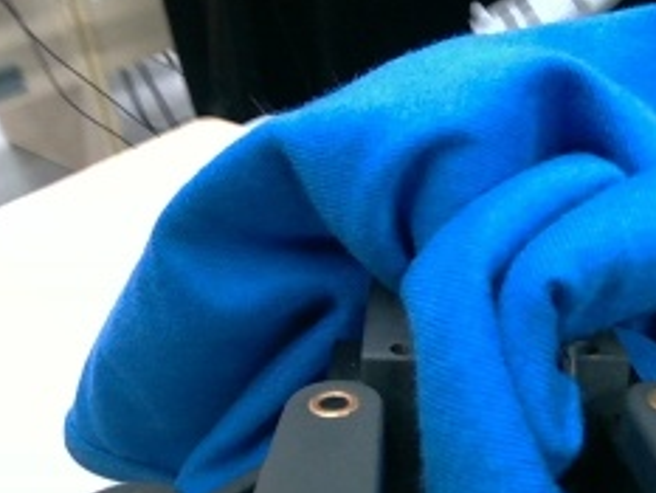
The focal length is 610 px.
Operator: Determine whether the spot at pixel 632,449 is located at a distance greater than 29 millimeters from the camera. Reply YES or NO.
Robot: YES
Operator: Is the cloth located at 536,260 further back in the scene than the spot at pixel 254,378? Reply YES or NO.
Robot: NO
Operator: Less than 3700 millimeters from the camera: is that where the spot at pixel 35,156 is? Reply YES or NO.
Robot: YES
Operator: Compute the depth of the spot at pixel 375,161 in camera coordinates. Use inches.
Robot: Roughly 3.3 inches
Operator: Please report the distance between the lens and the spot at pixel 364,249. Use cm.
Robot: Roughly 8.9 centimeters
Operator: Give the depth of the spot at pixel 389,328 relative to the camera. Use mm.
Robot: Roughly 87 millimeters
